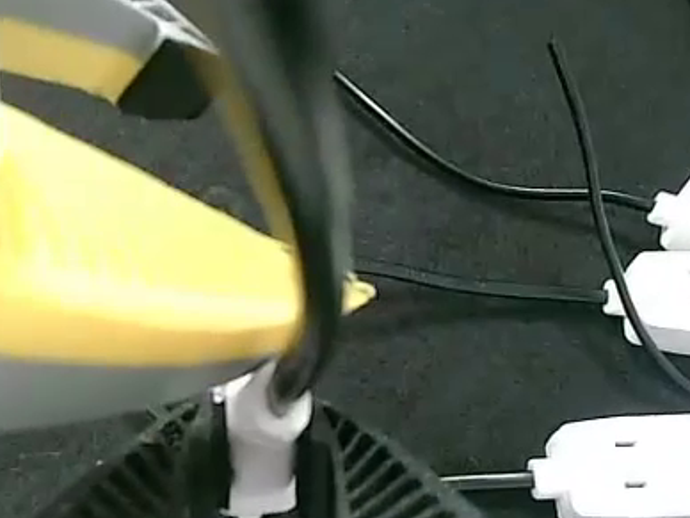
**Question:** Compute the norm of the vector from the spot at pixel [655, 255] to the white plug seen at [255, 486]. Roughly is fine.
**Answer:** 0.18 m

**Question:** I need to know: is the spot at pixel [47, 273] nearer the camera than the white plug seen at [255, 486] is? (Y/N)
**Answer:** Y

**Question:** Which is nearer to the camera, would you say: the spot at pixel [148, 305] or the spot at pixel [173, 467]?
**Answer:** the spot at pixel [148, 305]

**Question:** What's the distance from my viewpoint to the spot at pixel [655, 255]? Roughly is fine.
**Answer:** 0.27 m

**Question:** At what distance from the camera does the spot at pixel [36, 501] appear? Roughly is fine.
**Answer:** 0.23 m

**Question:** depth from camera for the spot at pixel [443, 54]
Roughly is fine.
**Answer:** 0.31 m

